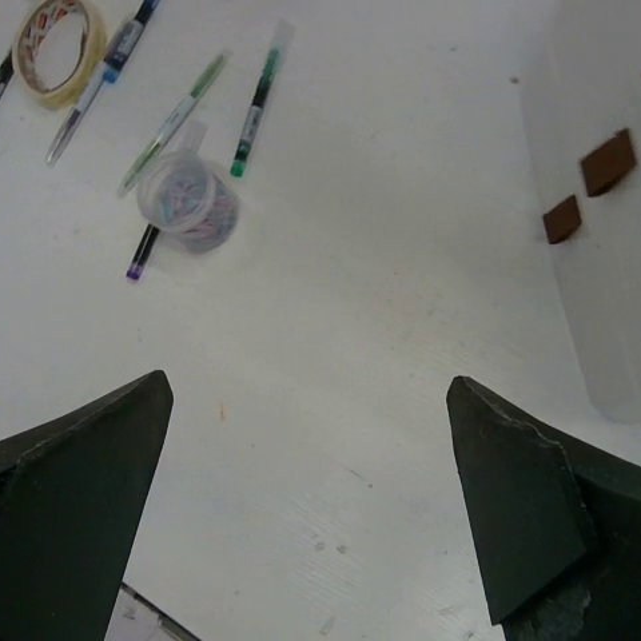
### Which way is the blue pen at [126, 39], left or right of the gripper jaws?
left

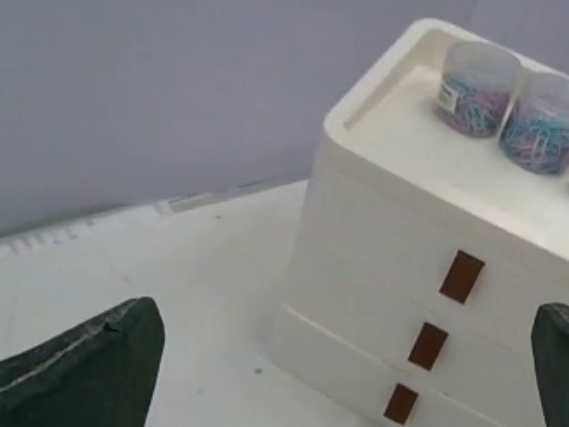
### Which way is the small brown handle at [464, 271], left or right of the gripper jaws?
right

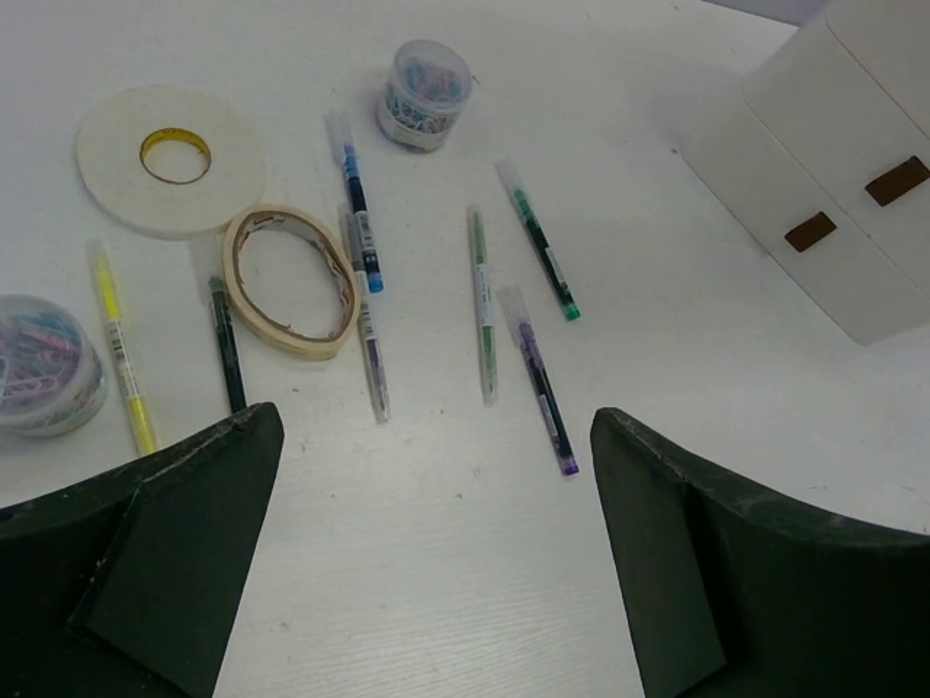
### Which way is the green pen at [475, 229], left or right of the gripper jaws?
right

